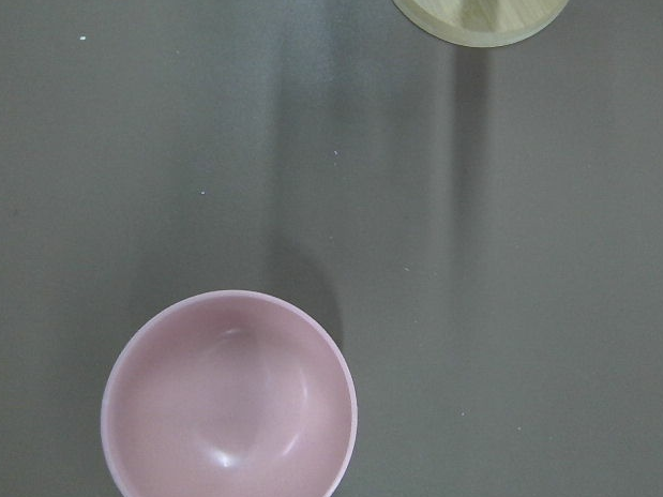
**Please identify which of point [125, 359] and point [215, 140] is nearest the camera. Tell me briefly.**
Looks like point [125, 359].

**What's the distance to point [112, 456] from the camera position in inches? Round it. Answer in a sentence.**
The depth is 10 inches.

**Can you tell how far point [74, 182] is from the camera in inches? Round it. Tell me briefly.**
Somewhere near 12 inches.

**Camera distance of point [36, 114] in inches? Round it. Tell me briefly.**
Roughly 12 inches from the viewpoint.

